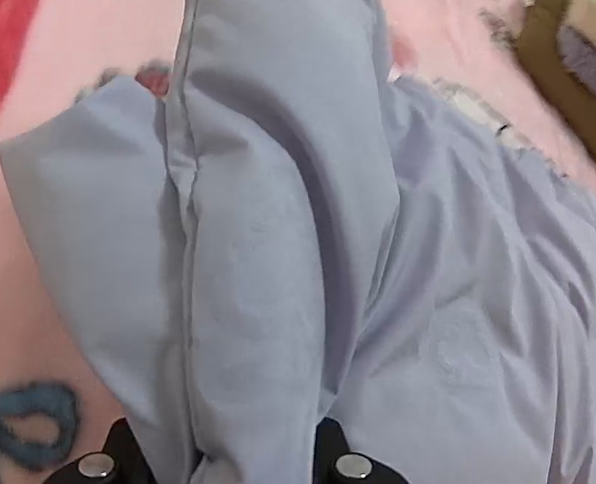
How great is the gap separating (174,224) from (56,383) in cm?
14.8

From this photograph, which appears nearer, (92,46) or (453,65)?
(92,46)

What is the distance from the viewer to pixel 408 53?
0.439 m

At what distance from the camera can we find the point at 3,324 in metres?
0.184

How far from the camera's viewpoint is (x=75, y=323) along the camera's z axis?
0.265 ft

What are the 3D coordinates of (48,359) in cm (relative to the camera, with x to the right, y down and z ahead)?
(-11.8, 5.5, 18.7)

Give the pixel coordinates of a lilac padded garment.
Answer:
[494, 310]

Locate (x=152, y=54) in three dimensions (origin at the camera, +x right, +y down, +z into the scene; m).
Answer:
(-0.098, -0.134, 0.288)

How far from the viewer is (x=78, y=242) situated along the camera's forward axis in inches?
3.35

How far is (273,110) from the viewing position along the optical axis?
0.094 m

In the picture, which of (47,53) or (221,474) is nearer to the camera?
(221,474)

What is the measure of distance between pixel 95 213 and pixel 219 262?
3.0 cm

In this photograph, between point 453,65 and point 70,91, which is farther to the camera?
point 453,65

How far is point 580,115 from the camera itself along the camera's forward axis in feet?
1.863

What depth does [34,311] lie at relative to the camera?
0.193 metres

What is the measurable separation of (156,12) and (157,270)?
0.971 feet

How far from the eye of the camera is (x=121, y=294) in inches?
3.28
